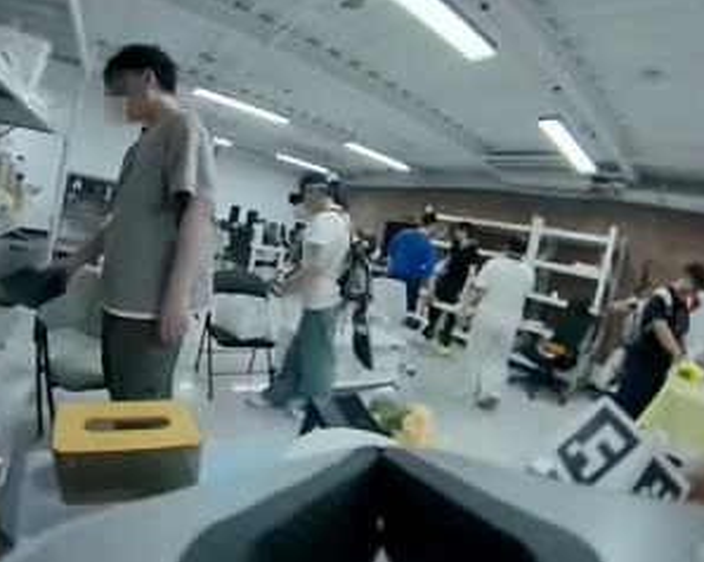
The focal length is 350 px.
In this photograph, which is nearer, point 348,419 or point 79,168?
point 348,419

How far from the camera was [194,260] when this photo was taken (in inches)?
38.38

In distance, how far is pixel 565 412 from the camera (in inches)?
121.65

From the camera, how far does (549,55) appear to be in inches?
75.36

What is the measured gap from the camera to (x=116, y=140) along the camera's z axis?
465.9cm

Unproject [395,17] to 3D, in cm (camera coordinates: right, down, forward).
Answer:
(31.6, -201.0, 232.8)

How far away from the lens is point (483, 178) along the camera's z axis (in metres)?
4.859

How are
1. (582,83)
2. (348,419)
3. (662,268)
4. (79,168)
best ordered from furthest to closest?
(79,168)
(662,268)
(582,83)
(348,419)

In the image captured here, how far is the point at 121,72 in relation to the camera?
971 millimetres

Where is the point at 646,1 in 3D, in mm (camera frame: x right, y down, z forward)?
(1639, -1584, 1309)

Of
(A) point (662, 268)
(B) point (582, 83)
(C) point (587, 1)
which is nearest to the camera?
(C) point (587, 1)

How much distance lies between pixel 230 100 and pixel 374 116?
6.114 ft

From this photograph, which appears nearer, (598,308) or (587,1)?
(587,1)

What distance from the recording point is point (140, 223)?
0.970 metres

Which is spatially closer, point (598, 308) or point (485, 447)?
point (485, 447)

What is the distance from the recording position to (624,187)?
356.7 cm

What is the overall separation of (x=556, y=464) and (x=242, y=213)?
5717mm

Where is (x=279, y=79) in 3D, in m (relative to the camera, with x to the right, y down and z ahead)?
(-0.887, -2.442, 3.930)

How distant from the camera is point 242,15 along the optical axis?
2547mm

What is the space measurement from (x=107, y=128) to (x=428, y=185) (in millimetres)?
5076

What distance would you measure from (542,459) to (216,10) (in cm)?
346.9

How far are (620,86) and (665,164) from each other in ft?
5.465

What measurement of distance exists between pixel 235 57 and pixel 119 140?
2.512 m
